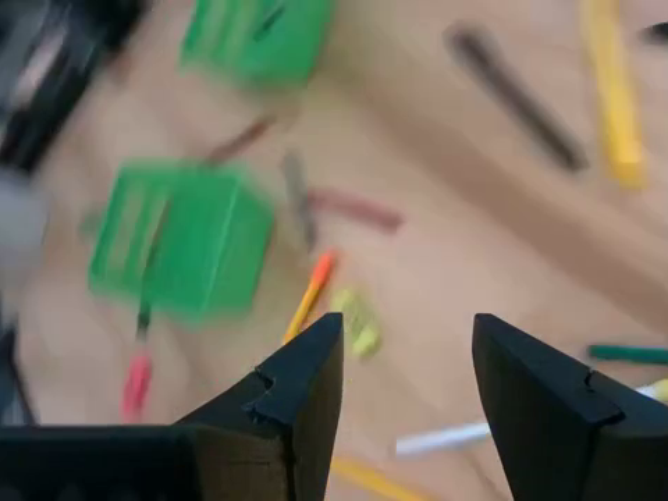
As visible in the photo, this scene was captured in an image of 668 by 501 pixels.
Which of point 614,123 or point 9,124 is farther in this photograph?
point 9,124

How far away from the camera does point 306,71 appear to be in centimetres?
38.4

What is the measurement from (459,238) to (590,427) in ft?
0.773

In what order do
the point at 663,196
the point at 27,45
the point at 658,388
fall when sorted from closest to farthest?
the point at 658,388 < the point at 663,196 < the point at 27,45

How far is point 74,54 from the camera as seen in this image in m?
0.581

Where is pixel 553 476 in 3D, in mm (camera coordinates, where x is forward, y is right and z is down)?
(68, 35, 36)

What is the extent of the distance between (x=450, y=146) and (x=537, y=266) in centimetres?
10.2

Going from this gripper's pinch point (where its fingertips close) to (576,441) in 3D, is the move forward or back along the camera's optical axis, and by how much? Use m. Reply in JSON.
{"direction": "back", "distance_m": 0.046}

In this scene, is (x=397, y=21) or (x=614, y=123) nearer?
(x=614, y=123)

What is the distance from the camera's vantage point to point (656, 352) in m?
0.213

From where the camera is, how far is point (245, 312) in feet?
1.213

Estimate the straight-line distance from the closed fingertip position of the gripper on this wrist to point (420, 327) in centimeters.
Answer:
18.6

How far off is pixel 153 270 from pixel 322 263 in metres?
0.189

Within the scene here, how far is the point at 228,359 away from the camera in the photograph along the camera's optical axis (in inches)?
14.49

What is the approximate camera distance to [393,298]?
0.993ft

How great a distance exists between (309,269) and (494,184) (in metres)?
0.147

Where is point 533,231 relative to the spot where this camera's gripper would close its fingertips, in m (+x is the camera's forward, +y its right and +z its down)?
(0.155, 0.101, -0.031)

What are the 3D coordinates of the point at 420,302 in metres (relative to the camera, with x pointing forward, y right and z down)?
(0.292, 0.057, 0.034)

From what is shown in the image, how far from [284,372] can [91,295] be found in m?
0.482

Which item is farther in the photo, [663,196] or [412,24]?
[412,24]

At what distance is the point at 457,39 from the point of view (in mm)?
322

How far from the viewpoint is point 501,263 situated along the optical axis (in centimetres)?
26.9

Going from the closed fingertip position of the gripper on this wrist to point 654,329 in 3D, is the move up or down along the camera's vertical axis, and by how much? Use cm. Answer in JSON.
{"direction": "down", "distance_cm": 2.1}

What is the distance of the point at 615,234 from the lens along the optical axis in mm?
239

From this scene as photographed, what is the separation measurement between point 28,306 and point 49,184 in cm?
15.3

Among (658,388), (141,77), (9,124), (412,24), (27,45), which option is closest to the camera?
(658,388)

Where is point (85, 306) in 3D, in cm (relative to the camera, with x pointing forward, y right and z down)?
(49.0, -25.7, 5.9)
